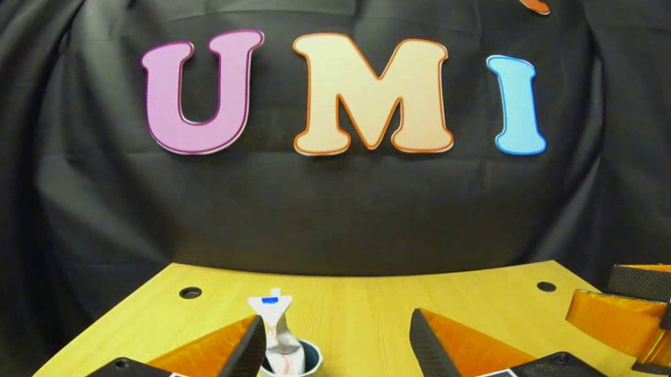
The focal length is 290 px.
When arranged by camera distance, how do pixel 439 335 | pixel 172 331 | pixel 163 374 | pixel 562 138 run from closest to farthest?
pixel 163 374
pixel 439 335
pixel 172 331
pixel 562 138

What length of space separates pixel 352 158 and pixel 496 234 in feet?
1.544

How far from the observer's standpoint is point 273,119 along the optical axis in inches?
22.64

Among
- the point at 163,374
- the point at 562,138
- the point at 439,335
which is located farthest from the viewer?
the point at 562,138

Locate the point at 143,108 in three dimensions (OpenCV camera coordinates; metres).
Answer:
(-0.461, -0.223, 0.536)

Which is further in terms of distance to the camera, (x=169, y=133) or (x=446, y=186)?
(x=446, y=186)

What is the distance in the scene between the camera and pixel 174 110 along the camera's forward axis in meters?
0.545

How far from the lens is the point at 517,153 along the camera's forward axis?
2.055ft

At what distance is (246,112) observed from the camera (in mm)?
561

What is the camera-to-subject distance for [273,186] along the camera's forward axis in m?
0.613

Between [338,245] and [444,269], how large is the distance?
31.3 centimetres

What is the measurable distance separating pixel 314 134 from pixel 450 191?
359 millimetres

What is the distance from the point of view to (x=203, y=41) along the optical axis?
515 millimetres

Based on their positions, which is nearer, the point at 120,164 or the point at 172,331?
the point at 172,331

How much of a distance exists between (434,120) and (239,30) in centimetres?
50.6

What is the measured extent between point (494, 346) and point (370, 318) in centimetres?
44.5

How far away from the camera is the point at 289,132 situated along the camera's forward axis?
0.586 m

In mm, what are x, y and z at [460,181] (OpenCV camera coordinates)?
(306, -23, 642)

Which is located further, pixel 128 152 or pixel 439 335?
pixel 128 152

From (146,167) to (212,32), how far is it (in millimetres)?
398

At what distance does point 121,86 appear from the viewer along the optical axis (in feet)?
1.675

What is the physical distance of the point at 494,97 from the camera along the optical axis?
1.963ft

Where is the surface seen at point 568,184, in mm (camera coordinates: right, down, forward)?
(714, -22, 643)
